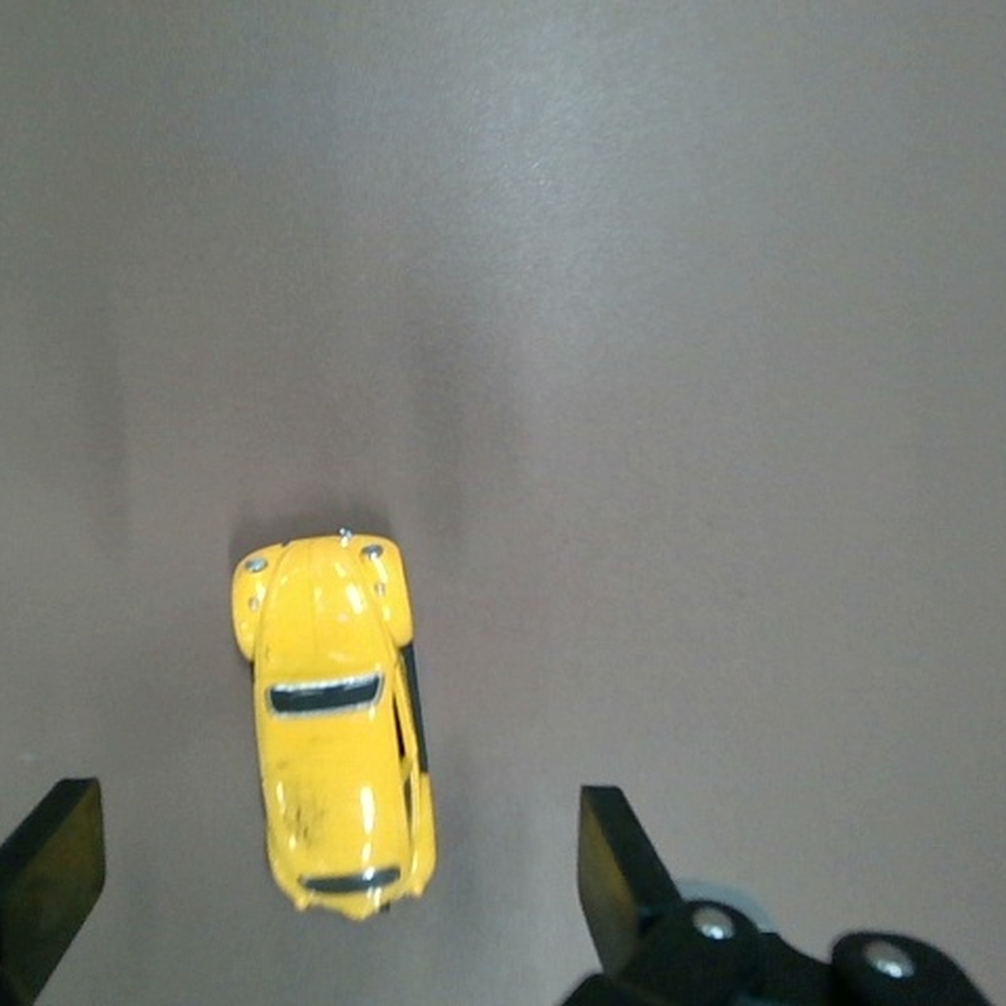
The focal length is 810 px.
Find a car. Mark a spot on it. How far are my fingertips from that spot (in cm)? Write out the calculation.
Where the fingertips would meet: at (348, 801), depth ≈ 16.4 cm
Car: at (323, 623), depth ≈ 20.7 cm
Forward = object depth - fingertip depth = 20.7 - 16.4 = 4.3 cm
Right of the fingertips ≈ -0.9 cm
Down from the fingertips ≈ -3.0 cm
Total distance = √(forward² + right² + down²) = √(4.3² + (-0.9)² + (-3.0)²) = 5.3 cm
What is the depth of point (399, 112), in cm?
22.9
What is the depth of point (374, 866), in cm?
20.4
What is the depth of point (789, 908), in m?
0.242
